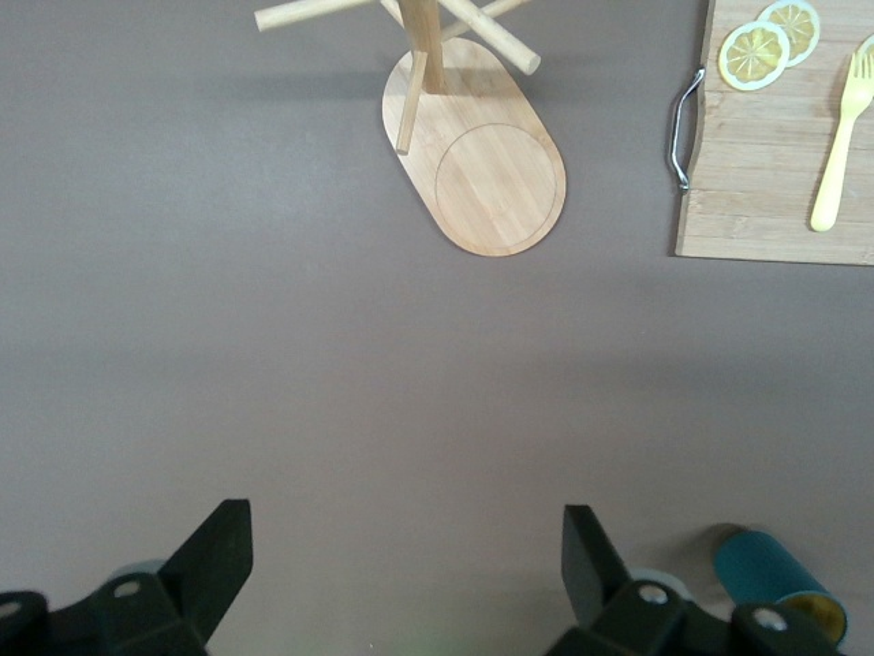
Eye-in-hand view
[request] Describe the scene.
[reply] A plain grey surface holds a wooden rack with several pegs on a rounded base, near the top. At the upper right is a wooden board with a metal handle, carrying citrus slices and a pale yellow fork. Two black gripper fingers show at the bottom, with a teal cylindrical object near the right one.
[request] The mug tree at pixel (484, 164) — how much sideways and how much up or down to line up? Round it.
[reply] Right by 5cm and up by 20cm
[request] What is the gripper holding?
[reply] Nothing visible between its fingers
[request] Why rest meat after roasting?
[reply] Resting helps the meat hold on to its juices when it is cut.
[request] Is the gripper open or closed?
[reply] Open
